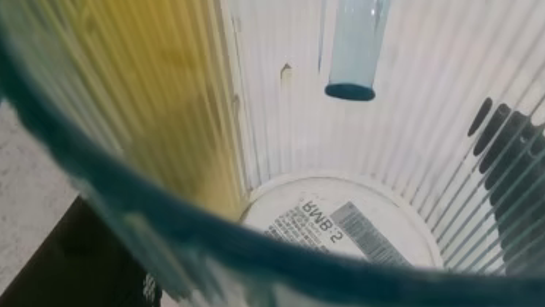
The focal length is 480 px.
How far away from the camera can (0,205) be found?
0.951ft

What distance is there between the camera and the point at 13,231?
1.018 feet

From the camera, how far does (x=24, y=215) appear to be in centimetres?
31.5

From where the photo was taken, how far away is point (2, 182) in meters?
0.285

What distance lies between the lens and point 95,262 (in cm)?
8.0

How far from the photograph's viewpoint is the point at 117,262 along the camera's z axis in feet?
0.264

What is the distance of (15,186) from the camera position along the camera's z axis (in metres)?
0.299

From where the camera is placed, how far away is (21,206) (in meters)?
0.309
